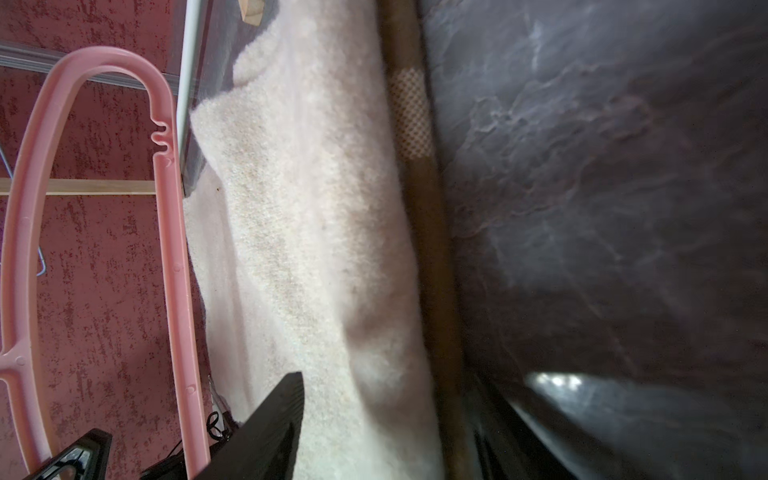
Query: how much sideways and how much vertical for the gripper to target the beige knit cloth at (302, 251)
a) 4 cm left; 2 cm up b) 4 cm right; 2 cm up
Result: a
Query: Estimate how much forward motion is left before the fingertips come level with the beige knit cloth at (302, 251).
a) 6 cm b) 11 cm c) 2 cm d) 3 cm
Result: a
